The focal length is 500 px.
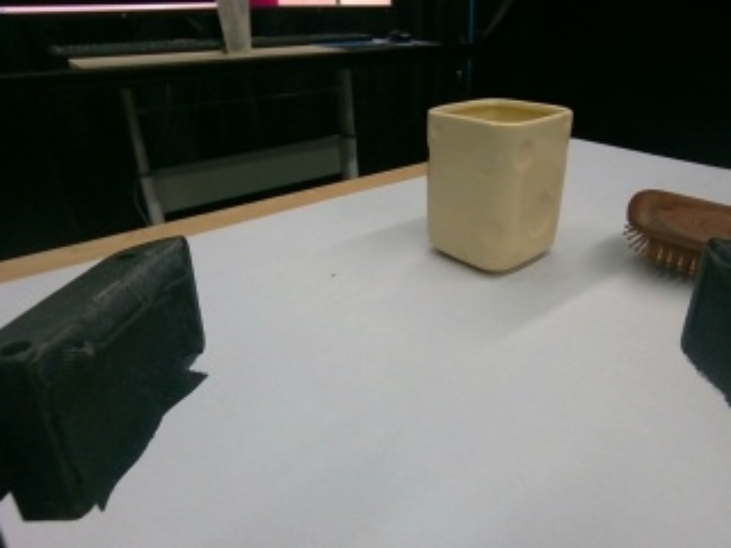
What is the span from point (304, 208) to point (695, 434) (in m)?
0.39

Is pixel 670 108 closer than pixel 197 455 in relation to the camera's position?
No

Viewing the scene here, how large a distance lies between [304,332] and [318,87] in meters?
1.84

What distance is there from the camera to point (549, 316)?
1.010ft

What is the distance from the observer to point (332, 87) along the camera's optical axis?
199.2 cm

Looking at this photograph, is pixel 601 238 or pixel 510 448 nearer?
pixel 510 448

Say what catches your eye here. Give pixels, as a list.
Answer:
- pink-lit strip [193,7]

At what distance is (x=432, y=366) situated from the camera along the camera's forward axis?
0.893 feet

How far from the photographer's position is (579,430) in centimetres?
22.3

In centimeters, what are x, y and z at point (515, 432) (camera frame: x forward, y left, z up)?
(22.5, -7.0, -7.4)

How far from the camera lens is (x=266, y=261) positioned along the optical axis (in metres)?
0.40

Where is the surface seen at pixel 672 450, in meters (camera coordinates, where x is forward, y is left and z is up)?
(0.208, -0.137, -0.079)

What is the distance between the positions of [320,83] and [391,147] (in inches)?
24.57

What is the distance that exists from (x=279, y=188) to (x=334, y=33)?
61.1 cm

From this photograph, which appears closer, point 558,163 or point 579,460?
point 579,460

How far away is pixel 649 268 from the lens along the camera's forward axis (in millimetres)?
356

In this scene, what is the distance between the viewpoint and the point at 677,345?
27.3 cm

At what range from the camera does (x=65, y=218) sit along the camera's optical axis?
1.58m
